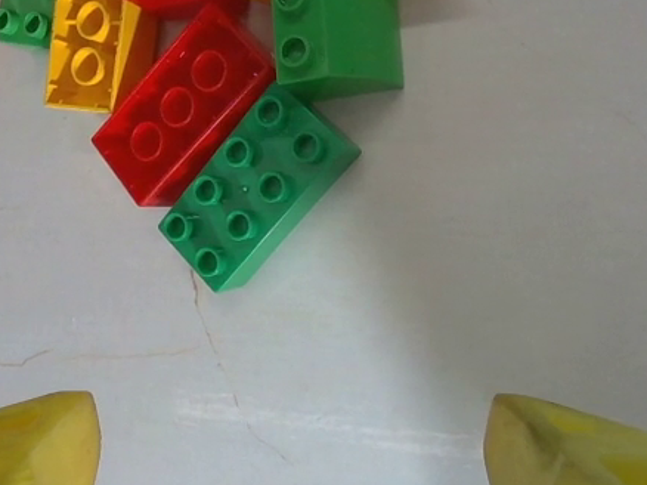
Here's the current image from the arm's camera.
### Of the two upright gridlines in a rule-of-thirds overlay, which one, right or left, is closer to the glossy red brick at (204, 85)?
left

### If the glossy red brick at (204, 85) swapped spots with whatever lies at the centre of the frame, would the glossy red brick at (204, 85) head left or right?
right

